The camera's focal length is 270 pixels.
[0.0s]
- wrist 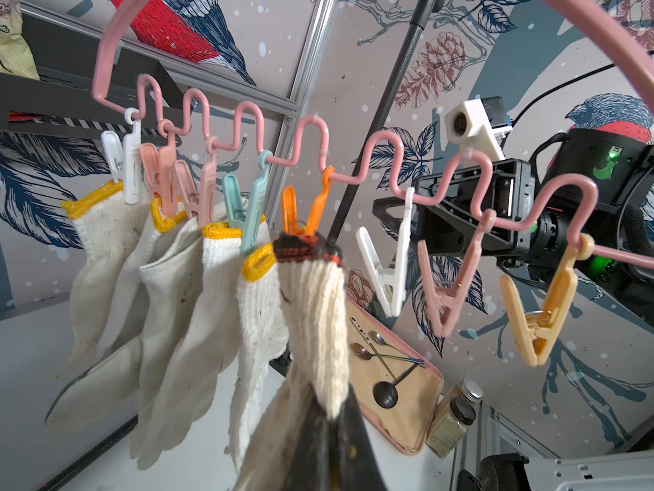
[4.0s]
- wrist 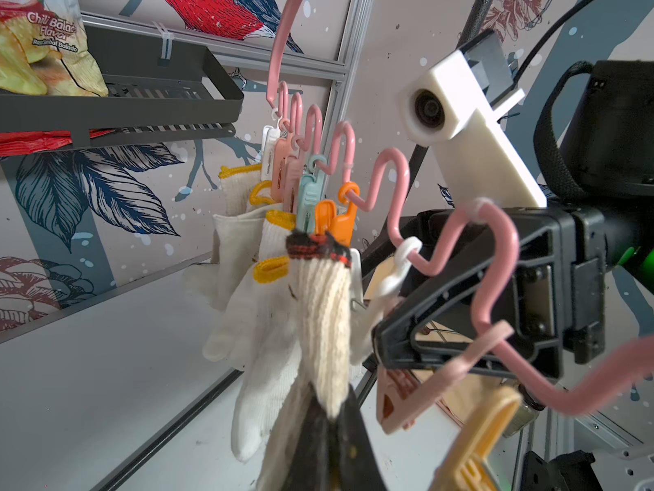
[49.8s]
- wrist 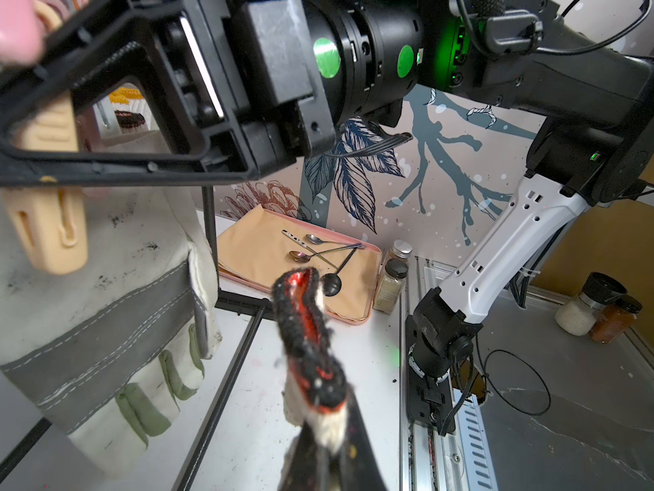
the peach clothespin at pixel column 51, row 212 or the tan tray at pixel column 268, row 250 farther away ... The tan tray
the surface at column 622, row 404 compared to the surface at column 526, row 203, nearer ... The surface at column 526, row 203
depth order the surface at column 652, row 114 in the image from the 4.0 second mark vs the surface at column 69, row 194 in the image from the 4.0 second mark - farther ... The surface at column 69, row 194 in the image from the 4.0 second mark
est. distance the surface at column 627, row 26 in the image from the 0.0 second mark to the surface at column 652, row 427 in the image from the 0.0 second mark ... 70 centimeters
